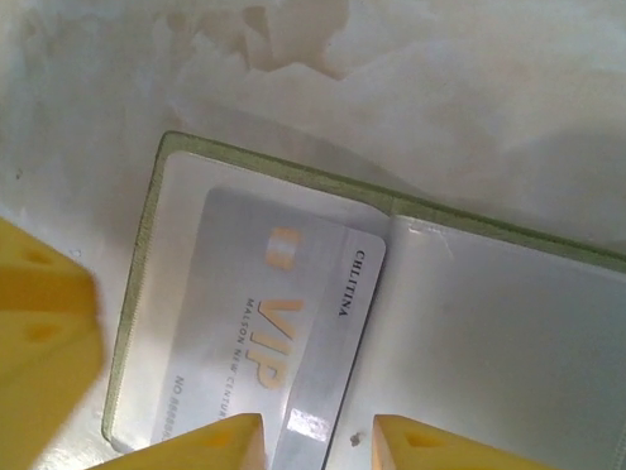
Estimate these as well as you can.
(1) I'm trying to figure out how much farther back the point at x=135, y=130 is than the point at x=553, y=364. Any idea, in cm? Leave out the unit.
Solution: 8.4
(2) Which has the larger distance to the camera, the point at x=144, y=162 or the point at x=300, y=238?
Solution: point at x=144, y=162
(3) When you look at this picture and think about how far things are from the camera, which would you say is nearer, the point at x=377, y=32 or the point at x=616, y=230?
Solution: point at x=616, y=230
